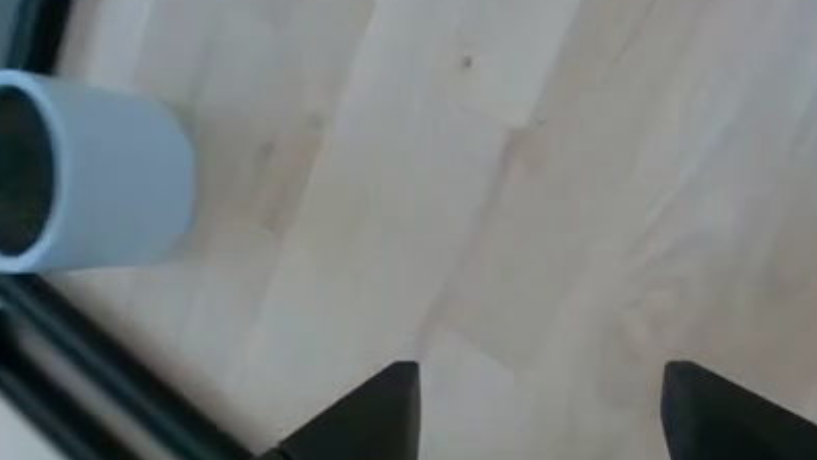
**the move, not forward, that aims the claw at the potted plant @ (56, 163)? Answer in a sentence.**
I'd say 20.2 centimeters to the left and 0.4 centimeters up.

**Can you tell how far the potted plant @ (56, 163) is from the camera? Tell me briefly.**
Roughly 29.5 centimeters.

